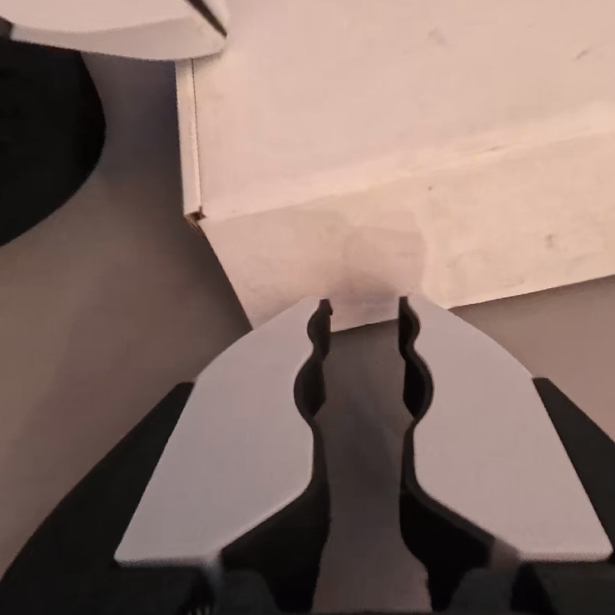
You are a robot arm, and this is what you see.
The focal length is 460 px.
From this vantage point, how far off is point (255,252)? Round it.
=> 14 centimetres.
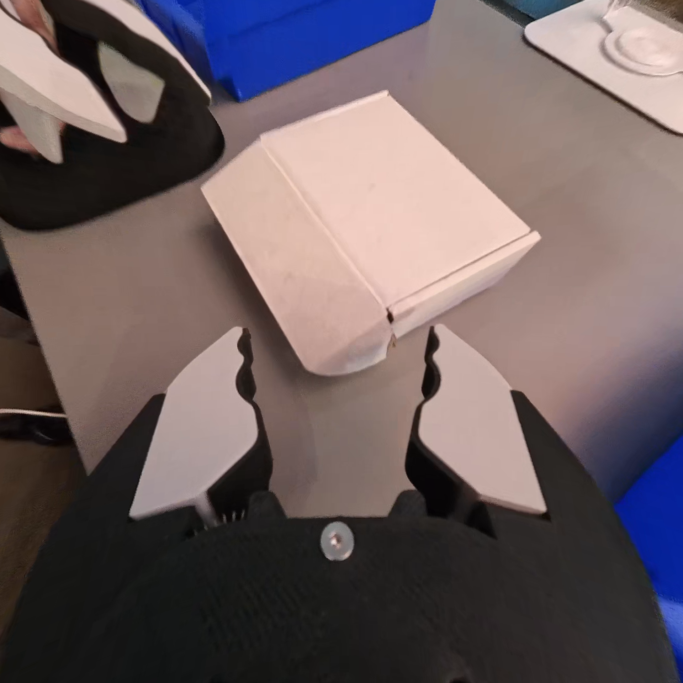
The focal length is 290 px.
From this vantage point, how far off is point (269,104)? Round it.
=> 28 centimetres.
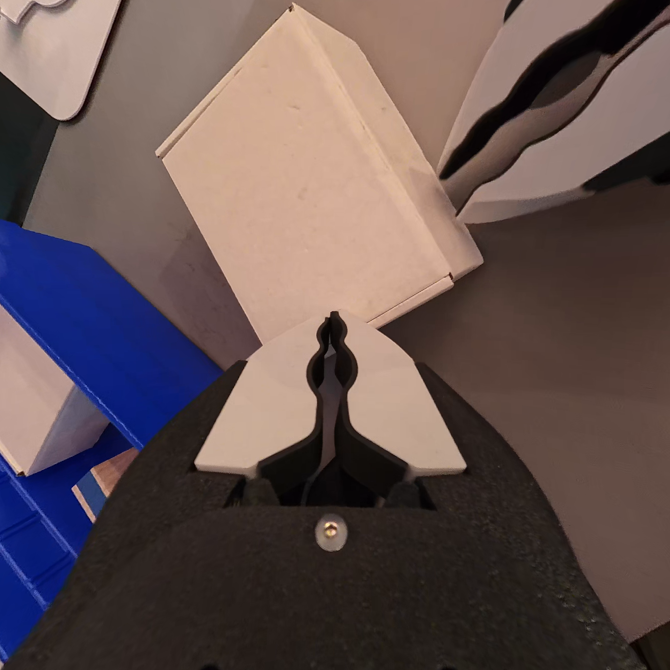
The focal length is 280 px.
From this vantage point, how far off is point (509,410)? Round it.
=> 17 centimetres.
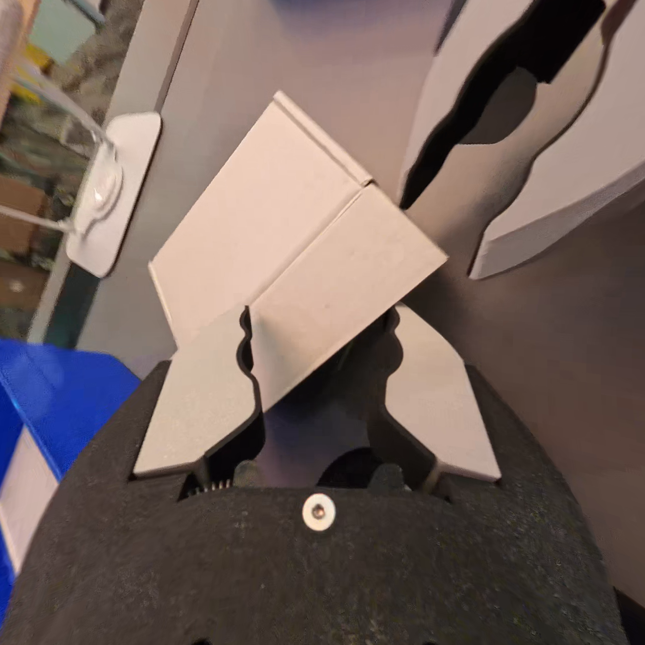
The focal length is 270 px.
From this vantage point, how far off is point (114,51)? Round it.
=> 244 centimetres.
